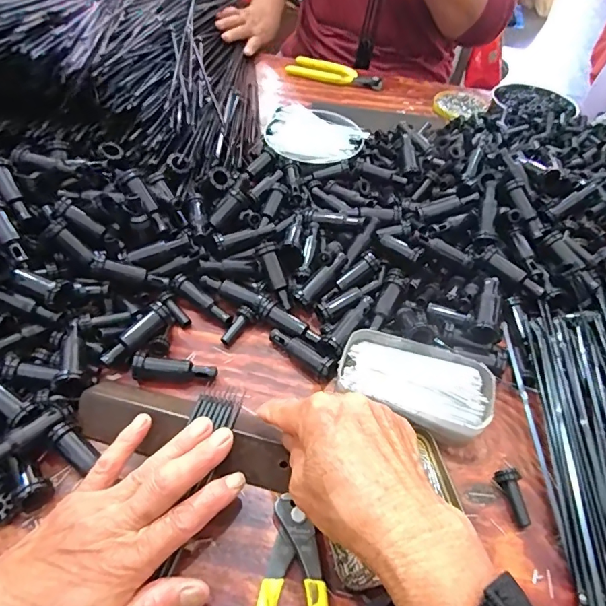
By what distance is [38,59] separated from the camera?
479mm

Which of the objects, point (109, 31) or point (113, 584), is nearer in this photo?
point (113, 584)

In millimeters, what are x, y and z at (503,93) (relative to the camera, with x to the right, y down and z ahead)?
(327, -340, 734)

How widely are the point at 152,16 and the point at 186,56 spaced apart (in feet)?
0.29

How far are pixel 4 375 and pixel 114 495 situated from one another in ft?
0.45

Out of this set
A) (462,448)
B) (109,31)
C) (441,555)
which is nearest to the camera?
(441,555)

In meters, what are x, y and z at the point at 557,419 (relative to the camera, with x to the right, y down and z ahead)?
(0.202, 0.092, 0.359)

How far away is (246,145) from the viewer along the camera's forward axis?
0.58 metres

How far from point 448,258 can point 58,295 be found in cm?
36.6

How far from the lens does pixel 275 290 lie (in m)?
0.42

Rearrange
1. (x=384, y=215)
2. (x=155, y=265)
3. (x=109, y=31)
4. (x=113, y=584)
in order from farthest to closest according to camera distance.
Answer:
(x=109, y=31), (x=384, y=215), (x=155, y=265), (x=113, y=584)

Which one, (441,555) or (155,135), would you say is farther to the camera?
(155,135)

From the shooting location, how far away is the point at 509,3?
755 millimetres

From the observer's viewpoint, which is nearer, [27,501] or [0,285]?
[27,501]

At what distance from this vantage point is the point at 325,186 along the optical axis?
1.760ft

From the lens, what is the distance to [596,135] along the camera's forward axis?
0.62 metres

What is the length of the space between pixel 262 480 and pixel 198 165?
34.4 centimetres

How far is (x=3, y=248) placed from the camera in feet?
1.24

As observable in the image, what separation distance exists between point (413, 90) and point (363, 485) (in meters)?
0.72

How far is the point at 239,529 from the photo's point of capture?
0.31 metres

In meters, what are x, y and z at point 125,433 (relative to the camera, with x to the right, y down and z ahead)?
(-0.123, 0.091, 0.316)

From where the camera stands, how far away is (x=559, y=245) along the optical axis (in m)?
0.44

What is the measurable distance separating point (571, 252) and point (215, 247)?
0.35 metres
